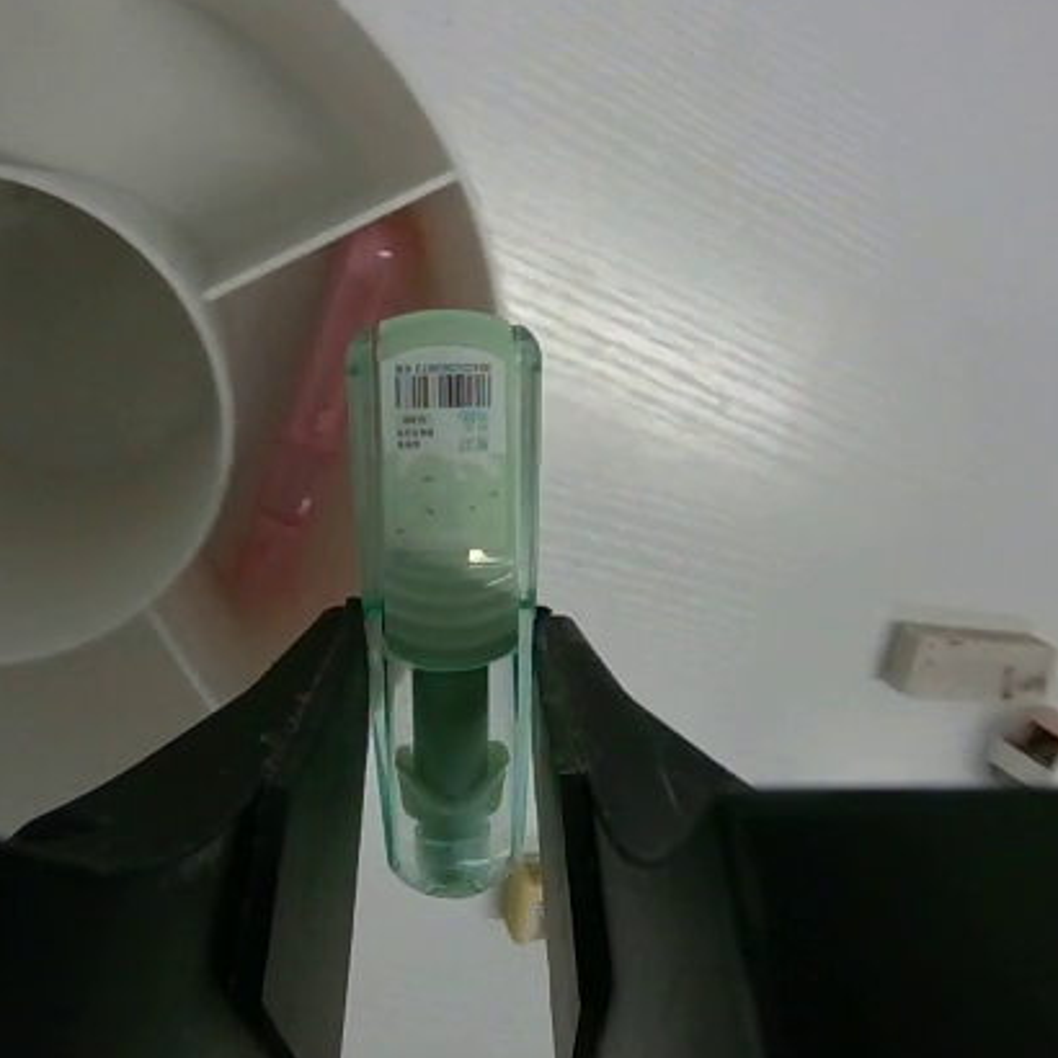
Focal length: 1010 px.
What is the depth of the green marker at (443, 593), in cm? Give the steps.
Real size ≈ 8.1 cm
Endpoints: (443, 313), (443, 894)
Size in pixels = 894 - 313 = 581 px
Depth = focal length × real size / size in pixels = 1010 × 8.1 / 581 = 14.1 cm
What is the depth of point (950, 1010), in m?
0.030
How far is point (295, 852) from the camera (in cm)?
8.7
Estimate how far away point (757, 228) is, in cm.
26.7
